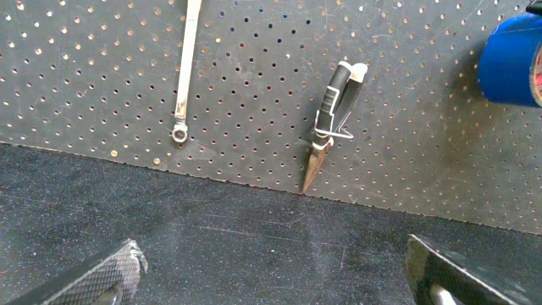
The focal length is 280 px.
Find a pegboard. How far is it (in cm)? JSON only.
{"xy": [439, 158], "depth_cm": 36.6}
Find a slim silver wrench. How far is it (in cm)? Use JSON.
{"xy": [179, 134], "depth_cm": 33.4}
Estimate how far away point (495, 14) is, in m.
0.30
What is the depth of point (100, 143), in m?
0.34
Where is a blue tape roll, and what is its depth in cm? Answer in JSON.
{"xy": [506, 63], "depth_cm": 28.0}
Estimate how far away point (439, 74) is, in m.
0.32
